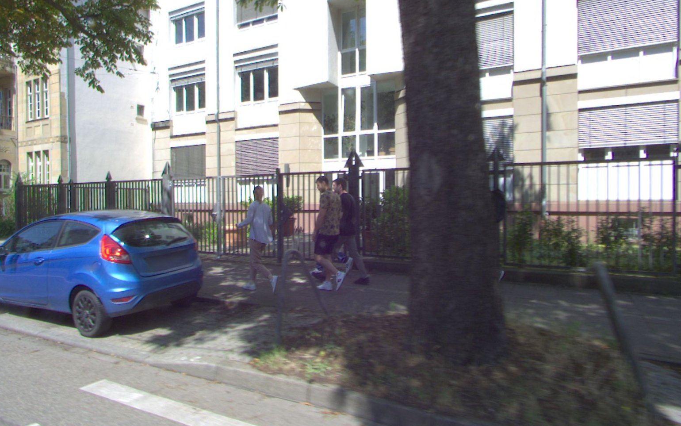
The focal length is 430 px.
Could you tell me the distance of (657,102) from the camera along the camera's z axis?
1161cm

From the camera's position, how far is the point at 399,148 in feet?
49.0

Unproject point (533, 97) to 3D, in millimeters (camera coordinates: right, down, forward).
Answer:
(5481, -3181, 12793)

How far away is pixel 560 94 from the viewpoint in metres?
12.5

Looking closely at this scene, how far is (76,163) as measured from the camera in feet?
77.5

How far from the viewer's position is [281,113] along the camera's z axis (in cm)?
1649

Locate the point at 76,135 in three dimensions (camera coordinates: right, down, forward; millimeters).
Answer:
(-15053, -4263, 23614)

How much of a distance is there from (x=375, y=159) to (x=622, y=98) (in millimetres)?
7241

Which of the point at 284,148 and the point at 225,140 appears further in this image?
the point at 225,140

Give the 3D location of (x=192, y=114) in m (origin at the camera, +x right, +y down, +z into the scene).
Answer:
(-6.62, -4.20, 18.81)

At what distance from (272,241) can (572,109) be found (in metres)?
9.77

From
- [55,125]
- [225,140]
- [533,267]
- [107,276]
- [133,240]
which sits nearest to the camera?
[107,276]

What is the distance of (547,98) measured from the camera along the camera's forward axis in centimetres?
1254

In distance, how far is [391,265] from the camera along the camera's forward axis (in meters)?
8.44

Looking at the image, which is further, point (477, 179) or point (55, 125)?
point (55, 125)

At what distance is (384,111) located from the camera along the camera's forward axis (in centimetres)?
1871

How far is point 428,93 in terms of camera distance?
3.65 metres

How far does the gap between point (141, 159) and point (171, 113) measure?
1010 centimetres

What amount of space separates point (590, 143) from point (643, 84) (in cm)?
180

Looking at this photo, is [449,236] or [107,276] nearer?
[449,236]

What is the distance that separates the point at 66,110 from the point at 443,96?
84.2 feet

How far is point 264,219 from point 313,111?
10.2 metres

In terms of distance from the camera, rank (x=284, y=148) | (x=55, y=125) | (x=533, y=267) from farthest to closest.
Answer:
(x=55, y=125)
(x=284, y=148)
(x=533, y=267)
